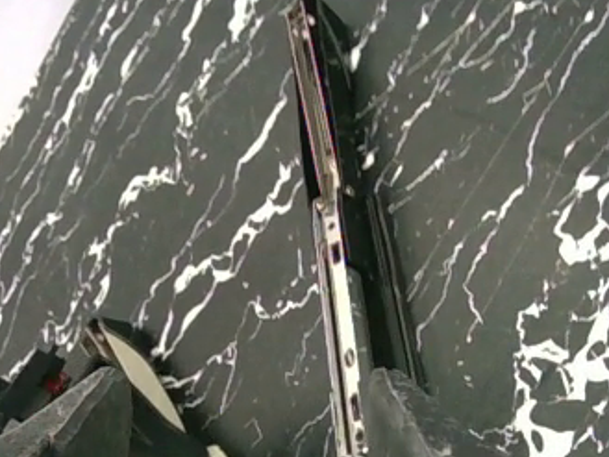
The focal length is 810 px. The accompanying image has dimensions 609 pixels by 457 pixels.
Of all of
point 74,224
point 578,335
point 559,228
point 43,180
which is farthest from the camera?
point 43,180

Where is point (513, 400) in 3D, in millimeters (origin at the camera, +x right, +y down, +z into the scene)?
(87, 72, 333)

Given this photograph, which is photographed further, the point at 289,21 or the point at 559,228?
the point at 289,21

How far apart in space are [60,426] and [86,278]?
1.611 ft

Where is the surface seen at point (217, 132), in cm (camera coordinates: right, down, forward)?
(-5.8, -6.3, 53.7)

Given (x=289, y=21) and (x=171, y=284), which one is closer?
(x=289, y=21)

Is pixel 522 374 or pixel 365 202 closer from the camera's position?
pixel 522 374

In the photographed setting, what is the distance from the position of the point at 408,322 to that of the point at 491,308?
0.043 meters

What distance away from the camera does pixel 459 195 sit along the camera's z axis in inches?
15.29

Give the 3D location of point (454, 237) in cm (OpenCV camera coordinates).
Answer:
(7.0, 0.5, 38.2)

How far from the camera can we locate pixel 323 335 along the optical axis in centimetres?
41.5

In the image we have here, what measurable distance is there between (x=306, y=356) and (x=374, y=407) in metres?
0.289

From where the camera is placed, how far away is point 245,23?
21.94 inches

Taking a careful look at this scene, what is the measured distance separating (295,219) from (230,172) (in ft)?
0.243

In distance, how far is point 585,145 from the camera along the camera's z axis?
0.354 metres

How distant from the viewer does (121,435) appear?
0.135 m

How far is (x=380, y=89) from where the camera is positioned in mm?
449

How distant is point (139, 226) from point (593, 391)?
342 millimetres

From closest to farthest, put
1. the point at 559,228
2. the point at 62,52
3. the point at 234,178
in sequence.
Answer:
the point at 559,228 → the point at 234,178 → the point at 62,52

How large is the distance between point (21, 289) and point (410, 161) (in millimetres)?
372

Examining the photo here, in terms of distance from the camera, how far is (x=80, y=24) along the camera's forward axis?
728 millimetres

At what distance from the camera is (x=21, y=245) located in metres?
0.668

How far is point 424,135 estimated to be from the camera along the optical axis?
417 mm
